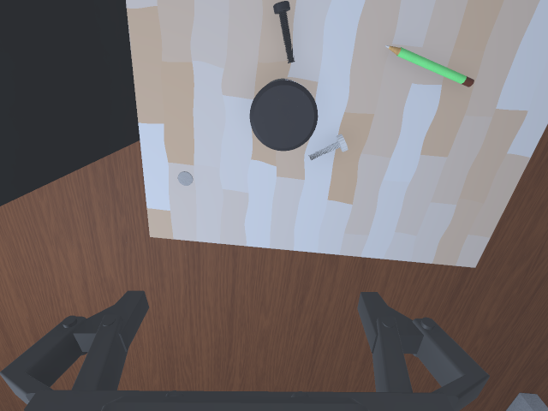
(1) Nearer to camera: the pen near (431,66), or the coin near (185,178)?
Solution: The pen.
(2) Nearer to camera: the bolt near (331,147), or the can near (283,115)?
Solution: The can.
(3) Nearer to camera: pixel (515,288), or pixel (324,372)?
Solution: Pixel (515,288).
